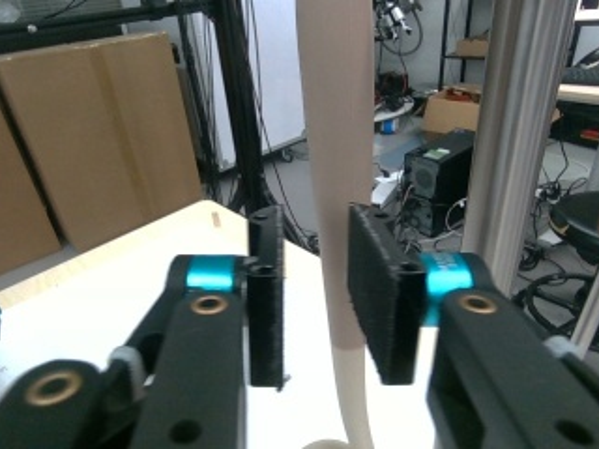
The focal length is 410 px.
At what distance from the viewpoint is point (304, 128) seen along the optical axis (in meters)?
2.844

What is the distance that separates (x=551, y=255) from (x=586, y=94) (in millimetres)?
657

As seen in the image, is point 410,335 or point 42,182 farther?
point 42,182

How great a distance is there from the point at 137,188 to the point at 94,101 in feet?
1.525

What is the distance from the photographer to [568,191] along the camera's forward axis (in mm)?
1949

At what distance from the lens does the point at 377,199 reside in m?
1.885

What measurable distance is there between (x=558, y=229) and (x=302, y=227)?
1174 mm

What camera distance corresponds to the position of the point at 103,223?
199.7cm

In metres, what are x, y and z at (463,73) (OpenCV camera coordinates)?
(1.284, -1.187, 3.265)

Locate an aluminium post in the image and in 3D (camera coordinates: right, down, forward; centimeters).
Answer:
(525, 120), at (6.2, -2.9, 11.5)

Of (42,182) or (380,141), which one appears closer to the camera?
(42,182)

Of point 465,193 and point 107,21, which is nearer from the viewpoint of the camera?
point 107,21

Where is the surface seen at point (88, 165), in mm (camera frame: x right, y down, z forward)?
(-996, -279, 1862)

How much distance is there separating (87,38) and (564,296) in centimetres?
225.8

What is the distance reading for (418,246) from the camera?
5.764 ft

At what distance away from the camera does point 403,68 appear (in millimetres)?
3448

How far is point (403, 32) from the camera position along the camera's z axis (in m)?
3.066

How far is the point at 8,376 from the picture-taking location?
1.577ft
